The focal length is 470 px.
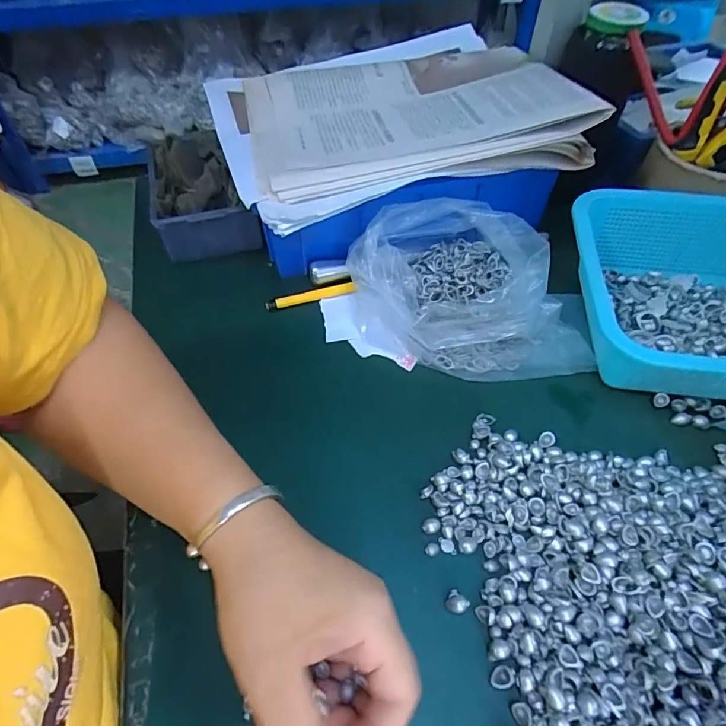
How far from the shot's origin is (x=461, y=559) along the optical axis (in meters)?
0.296

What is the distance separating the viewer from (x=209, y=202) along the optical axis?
0.449m

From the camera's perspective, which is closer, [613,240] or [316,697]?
[316,697]

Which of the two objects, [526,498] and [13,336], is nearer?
[13,336]

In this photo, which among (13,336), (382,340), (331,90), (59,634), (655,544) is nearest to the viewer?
(59,634)

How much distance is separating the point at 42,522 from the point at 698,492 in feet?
1.208

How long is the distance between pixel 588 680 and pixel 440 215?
0.337 metres

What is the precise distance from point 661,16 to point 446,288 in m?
1.663

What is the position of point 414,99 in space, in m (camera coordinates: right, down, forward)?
(0.049, -0.246, 0.442)

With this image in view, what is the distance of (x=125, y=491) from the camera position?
10.24 inches

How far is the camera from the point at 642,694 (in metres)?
0.247

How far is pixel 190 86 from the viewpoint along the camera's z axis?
2105mm

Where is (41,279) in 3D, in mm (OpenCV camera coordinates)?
(-154, -40, 226)

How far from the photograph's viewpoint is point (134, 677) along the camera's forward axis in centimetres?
25.8

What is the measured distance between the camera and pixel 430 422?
35.7 cm

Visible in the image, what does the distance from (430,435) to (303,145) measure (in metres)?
0.263

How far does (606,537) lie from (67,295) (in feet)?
1.102

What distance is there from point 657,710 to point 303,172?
39.8 cm

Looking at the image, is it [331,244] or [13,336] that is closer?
[13,336]

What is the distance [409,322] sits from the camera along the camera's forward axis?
1.266ft

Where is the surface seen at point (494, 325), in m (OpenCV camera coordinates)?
(0.103, -0.030, 0.371)

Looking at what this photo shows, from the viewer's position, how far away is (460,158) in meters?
0.371

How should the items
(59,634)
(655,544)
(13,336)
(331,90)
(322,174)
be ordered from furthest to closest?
(331,90) > (322,174) > (655,544) > (13,336) > (59,634)
